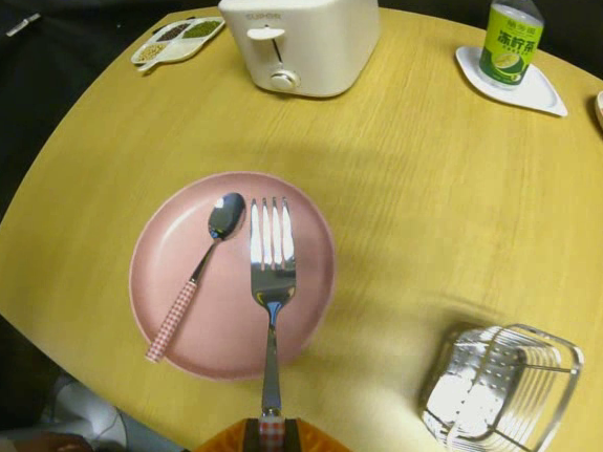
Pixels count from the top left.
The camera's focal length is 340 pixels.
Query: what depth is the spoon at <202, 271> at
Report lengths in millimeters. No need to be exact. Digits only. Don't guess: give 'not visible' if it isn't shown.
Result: 318
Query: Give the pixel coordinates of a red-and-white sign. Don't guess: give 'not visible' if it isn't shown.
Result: not visible
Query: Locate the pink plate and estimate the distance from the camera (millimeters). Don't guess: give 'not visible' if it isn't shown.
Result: <304, 306>, 283 mm
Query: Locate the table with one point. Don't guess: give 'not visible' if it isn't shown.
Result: <435, 207>
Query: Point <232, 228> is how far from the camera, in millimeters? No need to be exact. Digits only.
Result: 327
